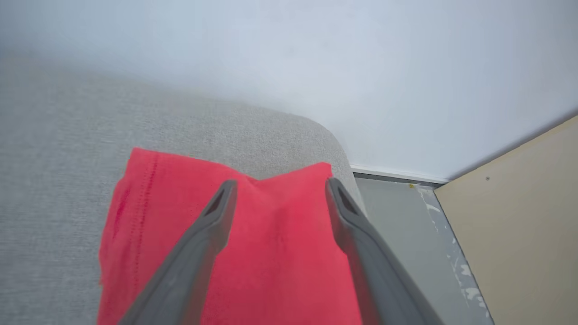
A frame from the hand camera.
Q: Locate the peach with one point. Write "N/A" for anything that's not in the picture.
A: N/A
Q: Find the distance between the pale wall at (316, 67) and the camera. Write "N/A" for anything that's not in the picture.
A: The pale wall at (316, 67) appears at a camera distance of 410 mm.
